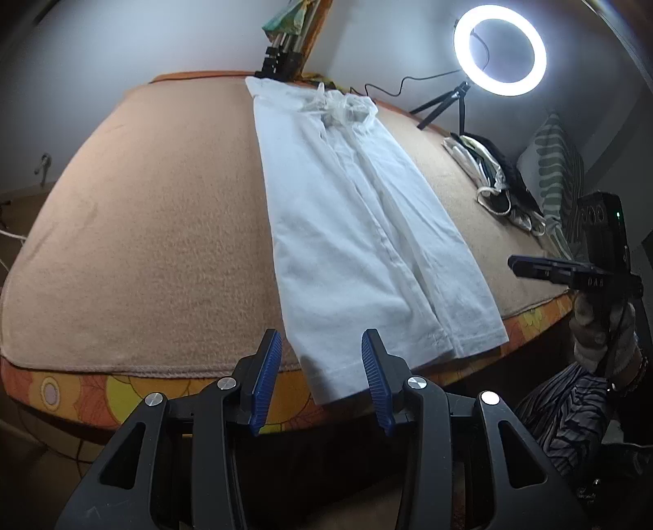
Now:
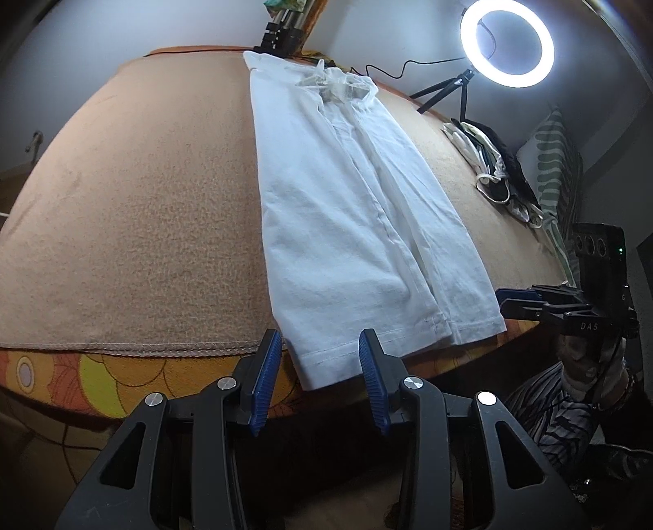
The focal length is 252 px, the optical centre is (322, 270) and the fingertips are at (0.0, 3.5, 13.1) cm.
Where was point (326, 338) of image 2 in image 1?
[336, 357]
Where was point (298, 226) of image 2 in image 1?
[307, 255]
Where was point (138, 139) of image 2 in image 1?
[150, 170]
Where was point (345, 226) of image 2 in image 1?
[350, 253]
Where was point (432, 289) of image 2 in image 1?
[433, 308]
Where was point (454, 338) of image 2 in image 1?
[455, 352]
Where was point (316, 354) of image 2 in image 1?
[327, 372]
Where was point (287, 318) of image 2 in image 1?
[299, 341]
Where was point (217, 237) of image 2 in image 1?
[233, 268]
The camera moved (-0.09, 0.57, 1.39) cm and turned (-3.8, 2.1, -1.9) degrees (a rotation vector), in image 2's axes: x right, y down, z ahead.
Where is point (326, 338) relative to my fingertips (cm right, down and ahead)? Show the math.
In image 1: (336, 357)
Lens distortion: small
Corrected for the turn = (336, 357) rotated by (3.8, -2.1, 1.9) degrees = (324, 339)
Disparity in x = 324 − 326 = -2 px, too small to triangulate
Estimated depth ≈ 12.4 cm
Right of the camera = (x − centre x) × depth ÷ focal length = (326 − 322) × 12.4 ÷ 252 = 0.2 cm
Down from the camera = (y − centre y) × depth ÷ focal length = (338 − 270) × 12.4 ÷ 252 = 3.3 cm
Offset = (right, down, depth) − fingertips = (0.2, 3.3, 12.4) − (0.0, 3.5, 13.1) = (0.2, -0.2, -0.7) cm
If I closed now, would that point be between the fingertips? yes
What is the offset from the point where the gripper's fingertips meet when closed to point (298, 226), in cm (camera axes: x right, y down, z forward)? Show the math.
In image 1: (307, 255)
Lens distortion: too large to triangulate
Estimated depth ≈ 15.5 cm
Right of the camera = (x − centre x) × depth ÷ focal length = (298 − 322) × 15.5 ÷ 252 = -1.5 cm
Down from the camera = (y − centre y) × depth ÷ focal length = (226 − 270) × 15.5 ÷ 252 = -2.7 cm
Offset = (right, down, depth) − fingertips = (-1.5, -2.7, 15.5) − (0.0, 3.5, 13.1) = (-1.5, -6.2, 2.4) cm
If I closed now, would that point be between the fingertips? no
